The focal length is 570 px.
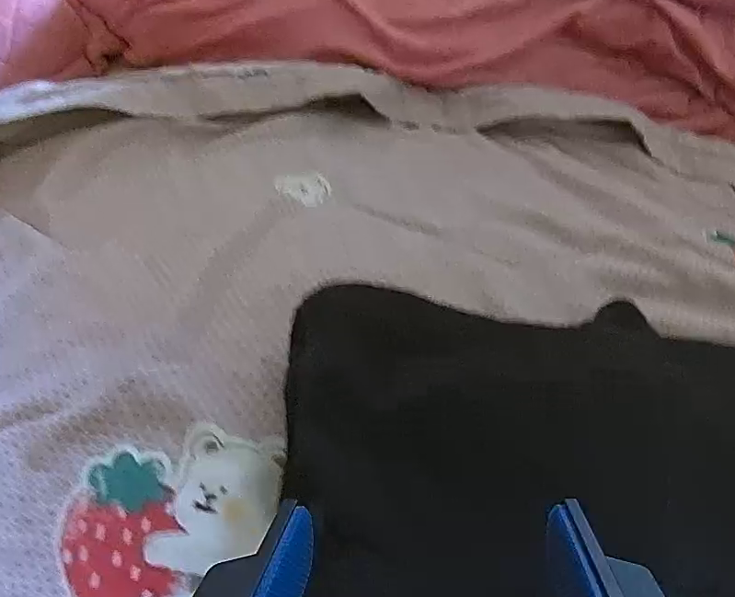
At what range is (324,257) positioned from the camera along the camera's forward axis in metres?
0.291

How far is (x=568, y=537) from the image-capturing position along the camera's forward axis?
93 mm

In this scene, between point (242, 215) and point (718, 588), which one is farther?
point (242, 215)

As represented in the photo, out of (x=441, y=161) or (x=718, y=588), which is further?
(x=441, y=161)

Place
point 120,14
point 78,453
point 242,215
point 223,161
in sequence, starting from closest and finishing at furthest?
point 78,453 → point 242,215 → point 223,161 → point 120,14

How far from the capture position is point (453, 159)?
389 millimetres

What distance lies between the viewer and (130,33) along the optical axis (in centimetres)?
50.4

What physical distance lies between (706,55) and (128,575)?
23.53 inches

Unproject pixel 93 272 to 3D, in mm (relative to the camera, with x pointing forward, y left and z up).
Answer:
(266, 140, 17)

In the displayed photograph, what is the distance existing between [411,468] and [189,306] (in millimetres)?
135

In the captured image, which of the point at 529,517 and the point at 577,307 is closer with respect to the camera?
the point at 529,517

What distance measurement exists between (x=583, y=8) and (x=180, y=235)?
397 millimetres

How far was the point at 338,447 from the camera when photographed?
176 millimetres

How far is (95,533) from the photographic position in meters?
0.170

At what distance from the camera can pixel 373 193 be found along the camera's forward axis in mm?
341

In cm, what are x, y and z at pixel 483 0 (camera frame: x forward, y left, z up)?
(43.6, -9.2, 26.1)

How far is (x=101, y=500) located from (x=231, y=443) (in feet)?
0.179

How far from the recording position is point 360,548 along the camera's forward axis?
155 mm

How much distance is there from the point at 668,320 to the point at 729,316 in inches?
2.08

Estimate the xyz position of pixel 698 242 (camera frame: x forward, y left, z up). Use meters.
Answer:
(0.337, -0.222, 0.045)

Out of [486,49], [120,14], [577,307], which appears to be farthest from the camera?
[120,14]

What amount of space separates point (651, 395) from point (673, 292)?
12.8 cm

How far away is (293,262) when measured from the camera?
285 millimetres
